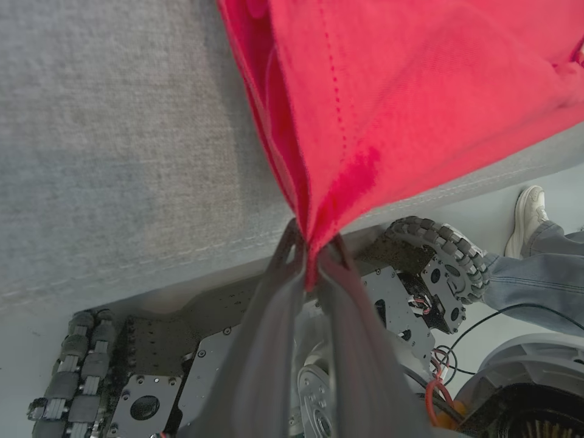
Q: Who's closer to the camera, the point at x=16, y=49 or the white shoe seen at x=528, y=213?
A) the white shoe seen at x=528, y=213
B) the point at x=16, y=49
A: B
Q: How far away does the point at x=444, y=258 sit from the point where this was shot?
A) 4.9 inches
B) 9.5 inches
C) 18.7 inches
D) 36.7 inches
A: C
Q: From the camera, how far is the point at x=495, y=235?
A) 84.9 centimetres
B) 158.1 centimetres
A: A
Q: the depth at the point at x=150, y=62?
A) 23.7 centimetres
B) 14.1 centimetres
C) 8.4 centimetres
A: C
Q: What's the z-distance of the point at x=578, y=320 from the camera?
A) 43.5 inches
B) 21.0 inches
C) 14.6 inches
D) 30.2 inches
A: B
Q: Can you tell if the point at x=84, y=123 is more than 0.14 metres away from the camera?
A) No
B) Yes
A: A
